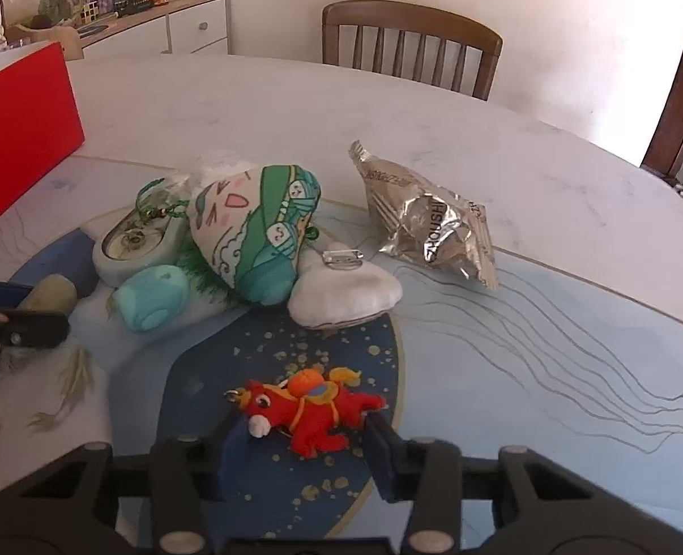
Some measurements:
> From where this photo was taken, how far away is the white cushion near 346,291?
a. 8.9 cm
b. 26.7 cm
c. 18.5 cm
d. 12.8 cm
c.
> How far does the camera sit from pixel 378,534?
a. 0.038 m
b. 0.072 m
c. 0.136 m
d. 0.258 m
c.
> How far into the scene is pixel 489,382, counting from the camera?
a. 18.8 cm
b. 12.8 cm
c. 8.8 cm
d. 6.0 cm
a.
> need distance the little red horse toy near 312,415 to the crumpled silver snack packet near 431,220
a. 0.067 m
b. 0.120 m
b.
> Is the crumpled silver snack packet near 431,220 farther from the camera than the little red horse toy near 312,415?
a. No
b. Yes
b.
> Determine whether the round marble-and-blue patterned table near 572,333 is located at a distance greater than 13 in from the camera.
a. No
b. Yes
a.
